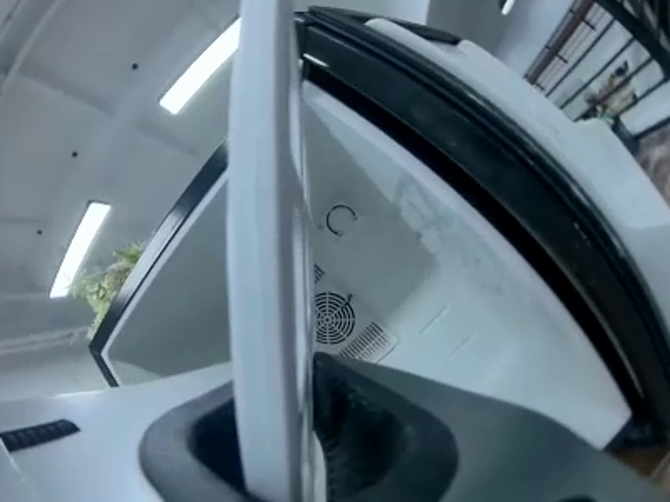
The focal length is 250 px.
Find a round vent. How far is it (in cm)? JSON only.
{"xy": [334, 317], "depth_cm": 35.9}
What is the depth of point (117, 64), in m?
1.678
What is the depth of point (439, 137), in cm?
13.3
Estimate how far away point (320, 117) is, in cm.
19.8
